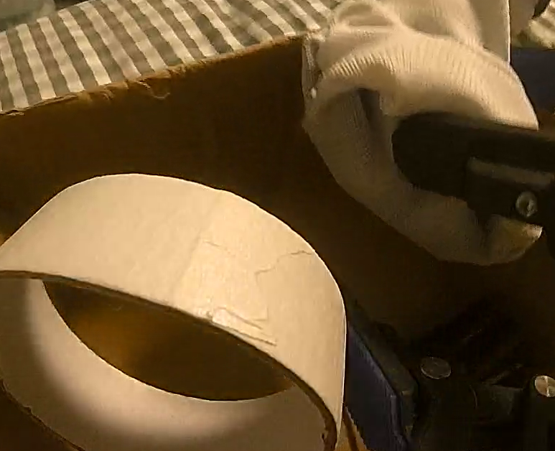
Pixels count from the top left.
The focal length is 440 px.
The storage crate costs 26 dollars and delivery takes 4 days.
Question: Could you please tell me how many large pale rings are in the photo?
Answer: There is one large pale ring.

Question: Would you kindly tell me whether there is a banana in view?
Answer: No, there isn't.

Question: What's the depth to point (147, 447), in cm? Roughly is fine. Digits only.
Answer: 11

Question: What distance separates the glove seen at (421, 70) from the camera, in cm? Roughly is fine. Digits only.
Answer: 9

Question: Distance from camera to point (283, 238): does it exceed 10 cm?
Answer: no

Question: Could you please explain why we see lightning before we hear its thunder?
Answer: Light travels much faster than sound, so the flash reaches us first.

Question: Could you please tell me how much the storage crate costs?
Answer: 26 dollars.

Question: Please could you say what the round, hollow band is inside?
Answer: A cardboard box.

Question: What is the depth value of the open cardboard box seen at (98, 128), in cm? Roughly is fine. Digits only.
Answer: 13

